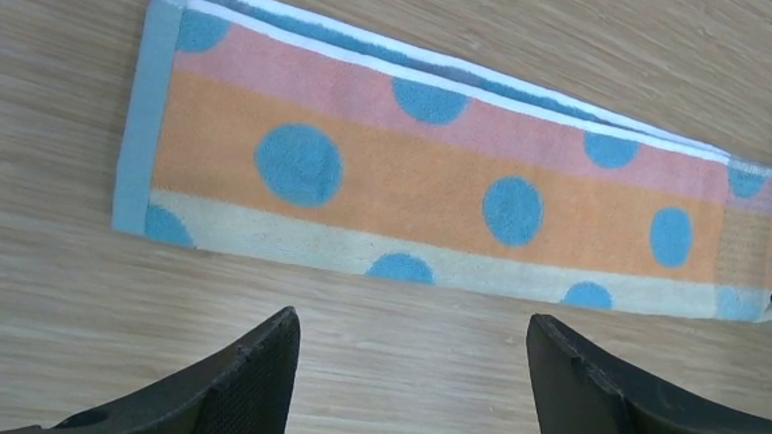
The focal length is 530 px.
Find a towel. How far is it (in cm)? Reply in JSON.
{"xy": [296, 135], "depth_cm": 28.6}
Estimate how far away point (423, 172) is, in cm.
31.5
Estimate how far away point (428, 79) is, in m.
0.306
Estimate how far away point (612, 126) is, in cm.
35.9
